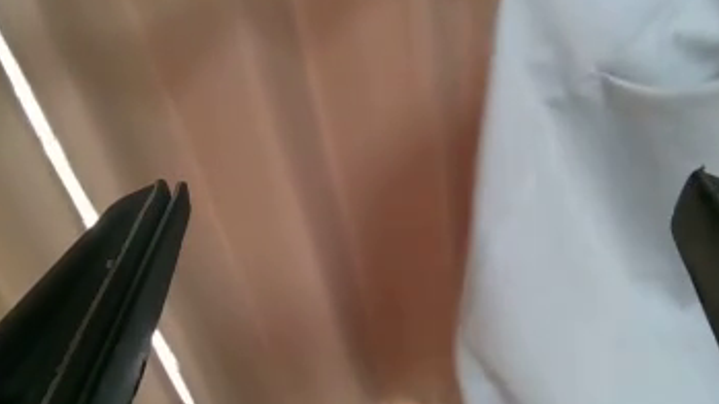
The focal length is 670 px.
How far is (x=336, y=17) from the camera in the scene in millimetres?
581

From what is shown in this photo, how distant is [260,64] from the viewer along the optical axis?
568 mm

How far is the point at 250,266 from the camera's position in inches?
26.40

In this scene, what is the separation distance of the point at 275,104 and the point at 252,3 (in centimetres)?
9.2

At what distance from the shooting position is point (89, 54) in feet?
1.634

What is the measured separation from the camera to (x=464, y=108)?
2.351 feet

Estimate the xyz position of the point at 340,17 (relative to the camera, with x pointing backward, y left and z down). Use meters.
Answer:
(-0.583, 0.015, -0.159)

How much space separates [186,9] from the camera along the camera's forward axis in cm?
51.5

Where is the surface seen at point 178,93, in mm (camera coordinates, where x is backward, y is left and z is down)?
(-546, 144, -87)

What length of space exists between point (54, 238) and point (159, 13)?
0.205m

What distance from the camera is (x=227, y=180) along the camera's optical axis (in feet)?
1.998

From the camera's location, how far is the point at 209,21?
52.8cm

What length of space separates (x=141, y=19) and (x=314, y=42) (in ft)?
0.479

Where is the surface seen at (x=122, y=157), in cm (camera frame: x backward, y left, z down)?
(-54.9, 19.0, -3.6)

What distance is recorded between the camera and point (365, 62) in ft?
2.030
